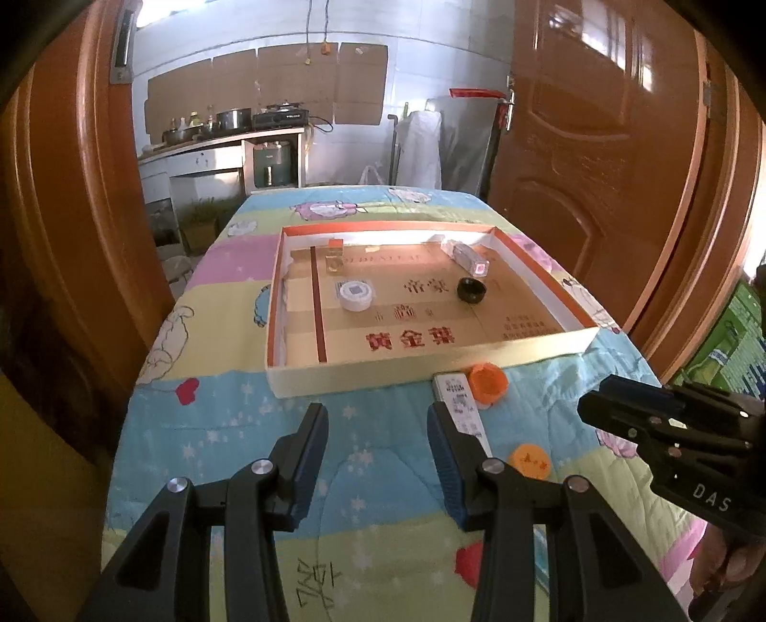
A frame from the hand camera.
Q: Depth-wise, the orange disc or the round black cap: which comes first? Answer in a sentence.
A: The orange disc is closest.
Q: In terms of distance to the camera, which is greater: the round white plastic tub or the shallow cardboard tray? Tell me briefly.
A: Farther: the round white plastic tub
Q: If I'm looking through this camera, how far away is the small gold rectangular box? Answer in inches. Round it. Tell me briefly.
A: Roughly 12 in from the viewpoint.
